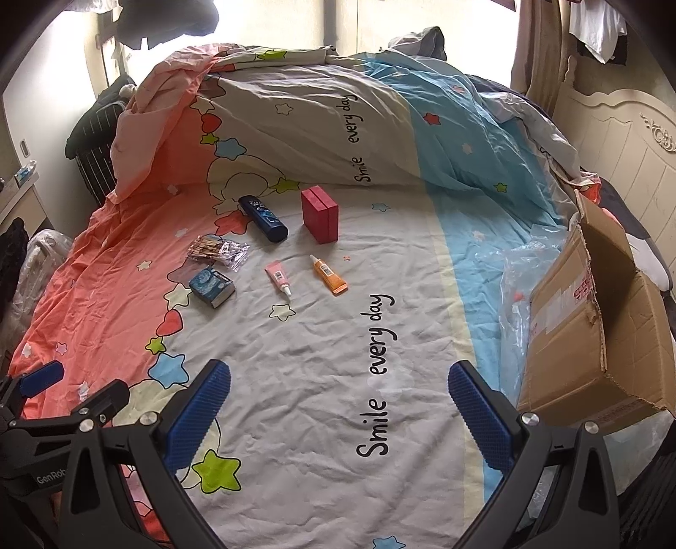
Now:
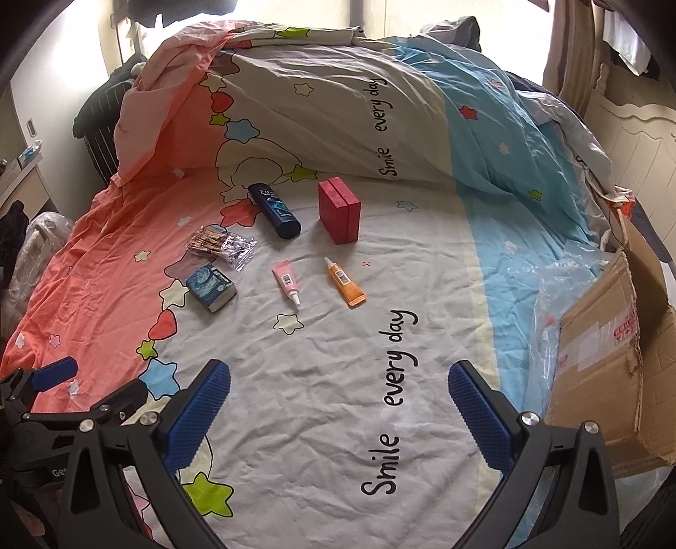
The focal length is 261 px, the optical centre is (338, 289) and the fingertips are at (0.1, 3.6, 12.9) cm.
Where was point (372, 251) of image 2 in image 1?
[352, 248]
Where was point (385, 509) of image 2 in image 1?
[380, 470]
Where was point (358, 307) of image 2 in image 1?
[341, 294]
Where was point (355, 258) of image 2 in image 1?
[336, 254]
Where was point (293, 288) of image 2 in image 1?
[285, 282]
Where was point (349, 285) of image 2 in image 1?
[332, 276]
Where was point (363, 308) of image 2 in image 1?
[346, 295]
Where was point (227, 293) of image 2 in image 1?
[227, 290]
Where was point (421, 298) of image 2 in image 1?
[396, 284]
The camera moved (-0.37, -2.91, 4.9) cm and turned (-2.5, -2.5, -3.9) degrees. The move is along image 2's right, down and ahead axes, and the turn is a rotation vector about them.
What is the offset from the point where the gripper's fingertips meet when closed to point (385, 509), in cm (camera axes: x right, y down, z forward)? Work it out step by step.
Same point in image 1: (380, 470)
Lens distortion: too large to triangulate
Depth by eye ~ 18.1 cm
Right of the camera ~ 4.6 cm
Down from the camera ~ 21.4 cm
From the fingertips = (right, down, depth) - fingertips = (4.6, 21.4, 18.1) - (0.1, 3.6, 12.9) = (4.5, 17.8, 5.2) cm
Between the fingers? no
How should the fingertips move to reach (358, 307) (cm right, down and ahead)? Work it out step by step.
Same point in image 1: (341, 294)
Lens distortion: small
With the camera's turn undone = (341, 294) rotated by (2.5, 2.5, 3.9) degrees = (352, 283)
Disparity in y = 283 - 307 = -24 px
Pixels from centre = 283 - 289 = -6 px
Depth = (focal length * move down - pixels from centre * move ahead) / disparity = (261 * (-2.91) - (-6) * 4.9) / (-24) = (-759.51 - (-29.4)) / (-24) = -730.11 / (-24) = 30.4 cm
Right of the camera = (x - centre x) * depth / focal length = (358 - 338) * 30.4 / 261 = 2.3 cm
Down from the camera = (y - centre y) * depth / focal length = (307 - 289) * 30.4 / 261 = 2.1 cm
From the fingertips = (right, down, depth) - fingertips = (2.3, 2.1, 30.4) - (0.1, 3.6, 12.9) = (2.2, -1.5, 17.5) cm
Between the fingers? no
